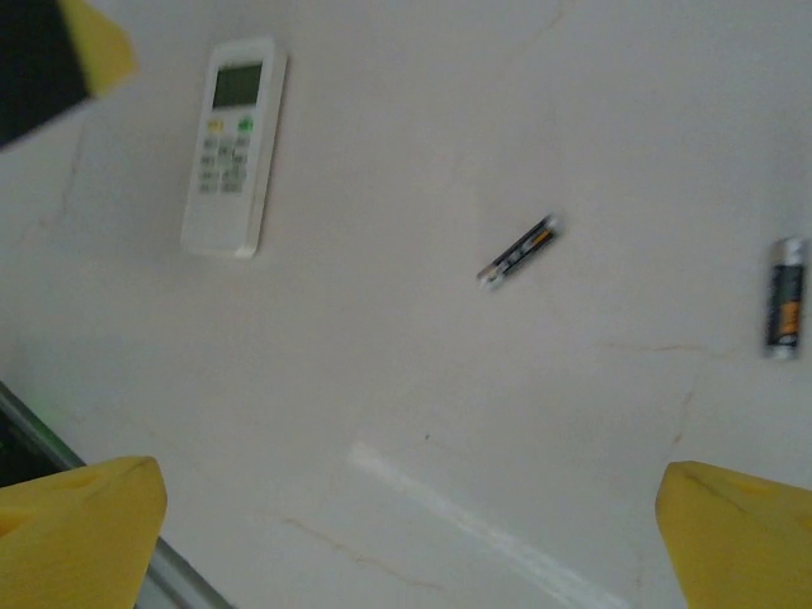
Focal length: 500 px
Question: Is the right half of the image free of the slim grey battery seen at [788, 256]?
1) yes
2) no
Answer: 2

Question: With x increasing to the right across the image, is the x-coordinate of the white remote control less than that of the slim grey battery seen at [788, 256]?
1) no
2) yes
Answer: 2

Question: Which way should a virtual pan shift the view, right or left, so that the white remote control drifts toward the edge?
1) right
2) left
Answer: 1

